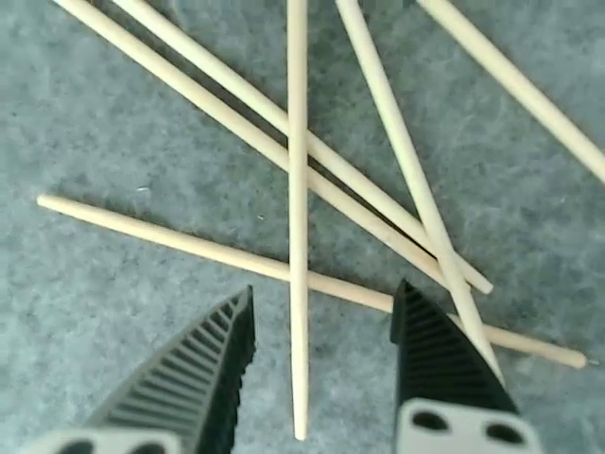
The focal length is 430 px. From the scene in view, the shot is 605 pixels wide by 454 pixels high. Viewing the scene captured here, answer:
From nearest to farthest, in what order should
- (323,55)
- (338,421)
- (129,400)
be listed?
(129,400), (323,55), (338,421)

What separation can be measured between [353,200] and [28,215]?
11.2cm

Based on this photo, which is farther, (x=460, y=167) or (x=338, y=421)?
(x=338, y=421)

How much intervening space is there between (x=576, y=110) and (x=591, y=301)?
6.5cm

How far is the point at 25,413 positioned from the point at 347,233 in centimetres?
15.0

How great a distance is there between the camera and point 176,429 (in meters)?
0.076

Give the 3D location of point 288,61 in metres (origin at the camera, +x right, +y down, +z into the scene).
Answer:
(-0.004, -0.050, 0.129)

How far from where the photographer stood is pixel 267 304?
150 millimetres

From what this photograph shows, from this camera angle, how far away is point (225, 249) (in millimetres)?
145

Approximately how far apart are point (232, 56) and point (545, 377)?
0.155 meters

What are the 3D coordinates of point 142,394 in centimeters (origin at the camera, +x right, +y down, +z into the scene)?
(-3.2, 3.3, 8.6)

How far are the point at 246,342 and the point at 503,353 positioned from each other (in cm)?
9.5

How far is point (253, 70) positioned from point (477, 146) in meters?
0.077

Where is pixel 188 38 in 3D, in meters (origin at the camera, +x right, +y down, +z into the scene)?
(-0.035, -0.060, 0.135)

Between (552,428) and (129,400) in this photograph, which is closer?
(129,400)

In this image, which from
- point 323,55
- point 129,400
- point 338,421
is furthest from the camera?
point 338,421

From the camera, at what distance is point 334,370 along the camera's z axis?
0.155 m

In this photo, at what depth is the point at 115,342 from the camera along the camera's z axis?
159 mm

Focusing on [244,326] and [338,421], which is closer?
[244,326]

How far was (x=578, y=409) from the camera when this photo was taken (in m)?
0.154

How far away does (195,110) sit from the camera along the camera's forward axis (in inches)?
5.35

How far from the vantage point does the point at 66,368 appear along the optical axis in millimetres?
164

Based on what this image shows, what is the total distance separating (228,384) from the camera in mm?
97
